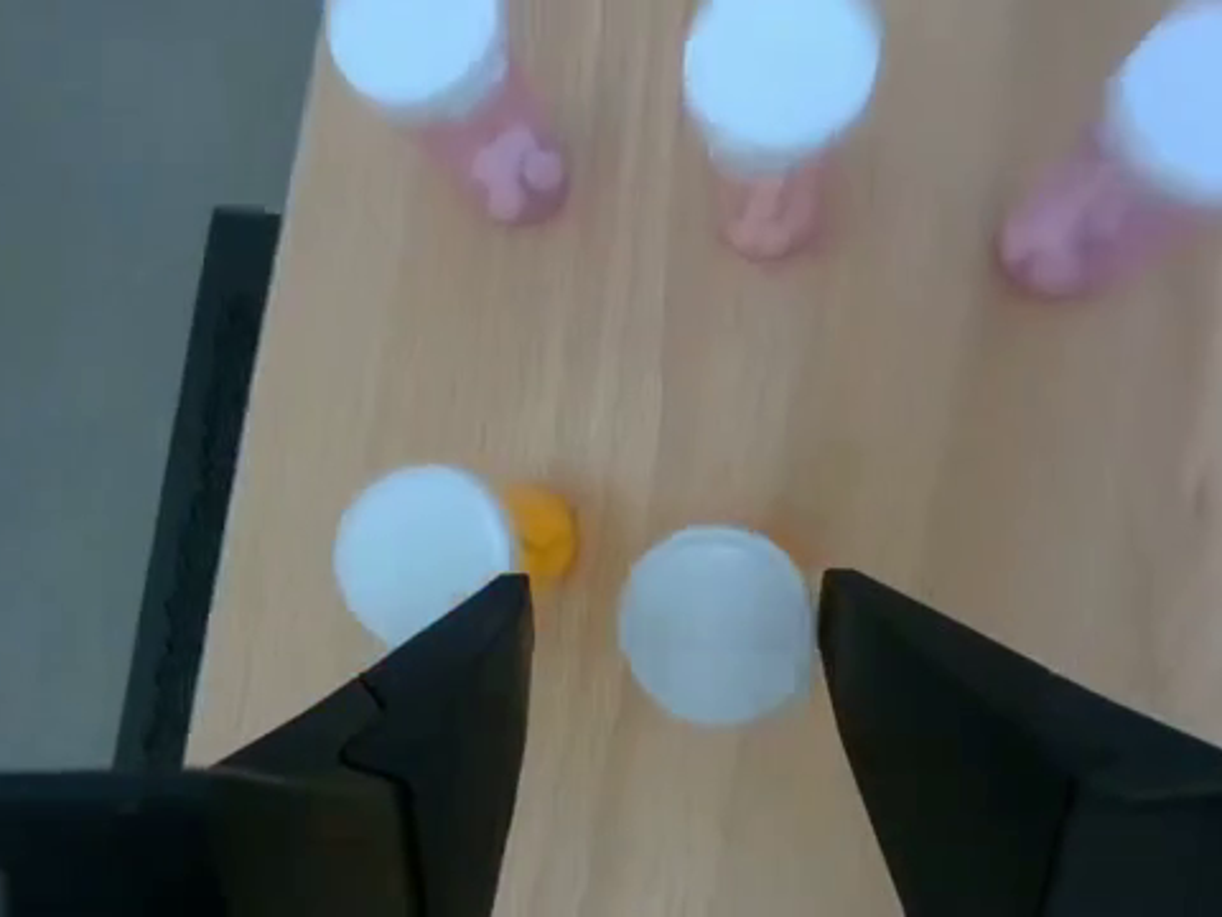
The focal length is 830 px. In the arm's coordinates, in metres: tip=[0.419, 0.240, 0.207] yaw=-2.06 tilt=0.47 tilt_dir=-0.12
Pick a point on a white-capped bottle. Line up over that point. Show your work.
White-capped bottle: at (719, 620)
Going straight down, the gripper lands at: (675, 610)
Gap right in the picture ≈ 0.006 m
Gap up in the picture ≈ 0.000 m
Picture right, in the arm's axes = (cos(yaw), sin(yaw)) = (cos(-2.06), sin(-2.06)) = (-0.470, -0.883)
Picture up, in the arm's axes = (-sin(yaw), cos(yaw)) = (0.883, -0.470)
Move = gap right × picture right + gap up × picture up = 0.006 × (-0.470, -0.883) + 0.000 × (0.883, -0.470) = (-0.003, -0.005) m
Target = tip + move = (0.419, 0.240) + (-0.003, -0.005) = (0.416, 0.235) m
Length of the move = √((-0.003)² + (-0.005)²) = 0.006 m
Lined up before the move (within 0.02 m)? 0.006 < 0.02, so yes
